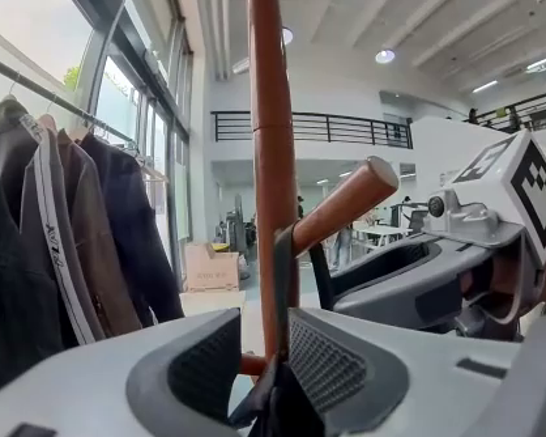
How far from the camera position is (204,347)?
2.78 inches

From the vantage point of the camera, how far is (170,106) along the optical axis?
216.1 cm

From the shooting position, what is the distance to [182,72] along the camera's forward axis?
9.756 feet

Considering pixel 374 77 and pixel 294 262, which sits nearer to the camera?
pixel 294 262

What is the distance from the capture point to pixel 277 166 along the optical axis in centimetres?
13.5

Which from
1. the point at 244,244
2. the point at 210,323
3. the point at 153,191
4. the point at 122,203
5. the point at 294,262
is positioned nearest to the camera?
the point at 210,323

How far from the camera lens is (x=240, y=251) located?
350.2cm

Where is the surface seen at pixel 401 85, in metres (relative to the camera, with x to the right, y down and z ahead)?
(3.900, -3.931, 4.662)

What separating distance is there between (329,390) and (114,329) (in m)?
0.512

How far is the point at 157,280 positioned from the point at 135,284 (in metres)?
0.069

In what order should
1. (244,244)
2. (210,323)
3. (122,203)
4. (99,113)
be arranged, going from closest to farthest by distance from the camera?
(210,323)
(122,203)
(99,113)
(244,244)

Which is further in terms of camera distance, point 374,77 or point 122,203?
point 374,77

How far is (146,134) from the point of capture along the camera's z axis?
1.661m

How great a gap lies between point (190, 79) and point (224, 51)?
3.681ft

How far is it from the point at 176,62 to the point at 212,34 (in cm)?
140.8

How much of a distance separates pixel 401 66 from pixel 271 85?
7.377 m

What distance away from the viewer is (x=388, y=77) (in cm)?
460.6

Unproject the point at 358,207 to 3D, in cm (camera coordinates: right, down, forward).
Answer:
(3.5, -0.4, 7.7)

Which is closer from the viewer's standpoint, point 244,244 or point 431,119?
point 244,244

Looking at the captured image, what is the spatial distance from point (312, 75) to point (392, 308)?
587.2cm

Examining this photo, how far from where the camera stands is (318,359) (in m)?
0.082

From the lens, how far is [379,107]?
15.911ft

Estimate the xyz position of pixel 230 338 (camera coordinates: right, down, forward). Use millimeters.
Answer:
(-22, 63, 92)
